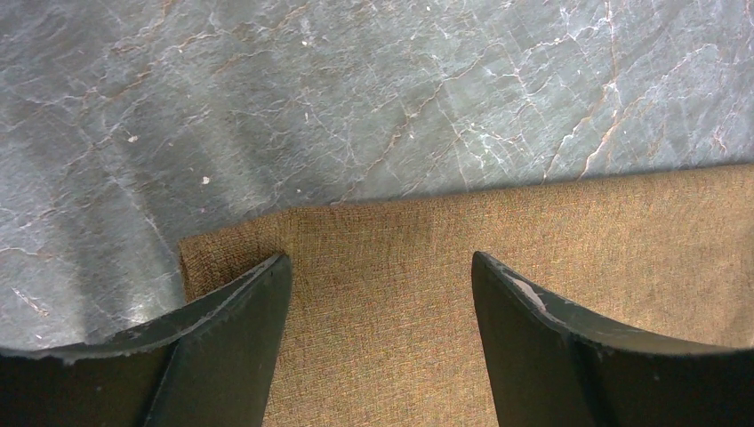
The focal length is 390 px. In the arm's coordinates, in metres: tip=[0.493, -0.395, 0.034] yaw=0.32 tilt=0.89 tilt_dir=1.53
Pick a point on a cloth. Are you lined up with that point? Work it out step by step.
Cloth: pixel (635, 244)
Going straight down, the gripper lands at: (364, 256)
Offset right in the image ~ 0.182 m
Offset up in the image ~ -0.008 m, after correcting for the viewing angle (in raw pixels, the point is above the landing spot)
Image right, in the arm's axes = (cos(yaw), sin(yaw)) = (cos(0.32), sin(0.32)) = (0.949, 0.315)
Image up, in the arm's axes = (-sin(yaw), cos(yaw)) = (-0.315, 0.949)
Move = offset right * image right + offset up * image up = 0.182 * (0.949, 0.315) + (-0.008) * (-0.315, 0.949) = (0.175, 0.050) m
Goal = tip + move = (0.493, -0.395) + (0.175, 0.050) = (0.668, -0.345) m
Distance to move = sqrt(0.175**2 + 0.050**2) = 0.182 m
Lined up (within 0.02 m)? 0.182 >= 0.02, so no
